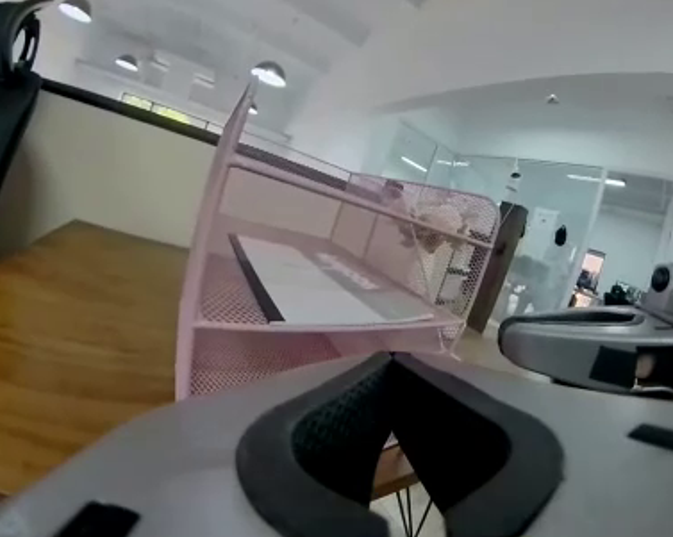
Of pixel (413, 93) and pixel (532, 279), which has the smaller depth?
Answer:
Pixel (413, 93).
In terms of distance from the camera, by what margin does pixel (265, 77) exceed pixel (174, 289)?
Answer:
2.71 metres.
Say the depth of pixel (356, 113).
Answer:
3.28 metres.
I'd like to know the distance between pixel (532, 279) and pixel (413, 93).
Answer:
2.61 metres.
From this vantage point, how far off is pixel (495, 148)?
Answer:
3.09 metres.
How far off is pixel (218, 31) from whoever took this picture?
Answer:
3.47 metres.
